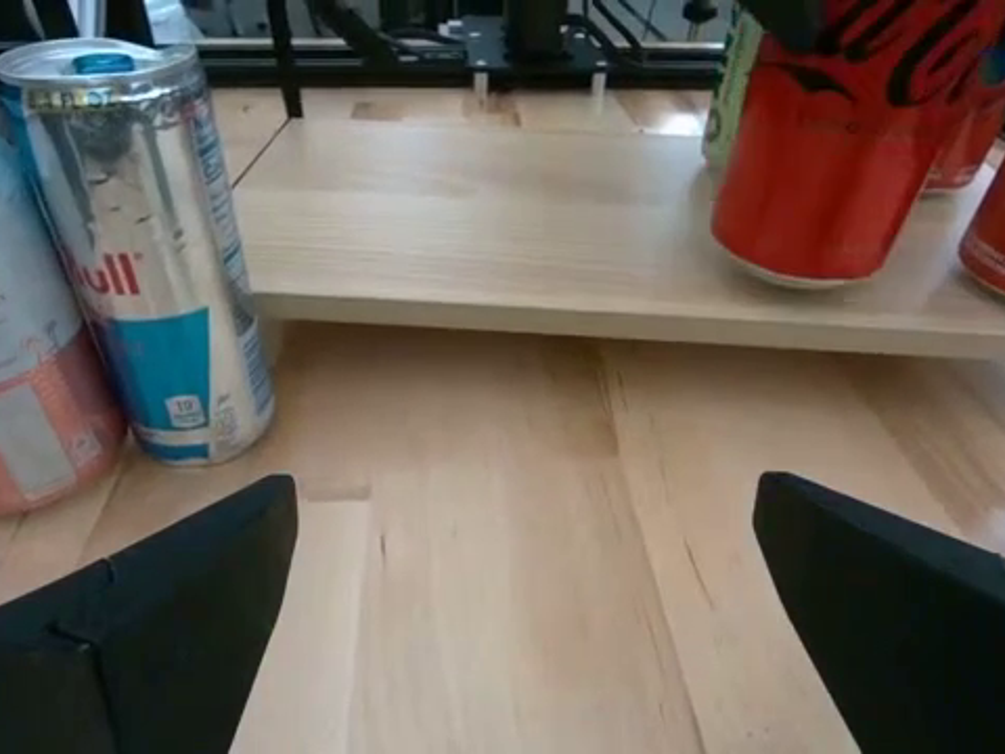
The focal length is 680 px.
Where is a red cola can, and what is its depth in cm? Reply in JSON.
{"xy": [855, 105], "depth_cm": 20.8}
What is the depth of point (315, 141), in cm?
37.7
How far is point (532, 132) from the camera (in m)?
0.395
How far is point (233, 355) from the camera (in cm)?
22.7
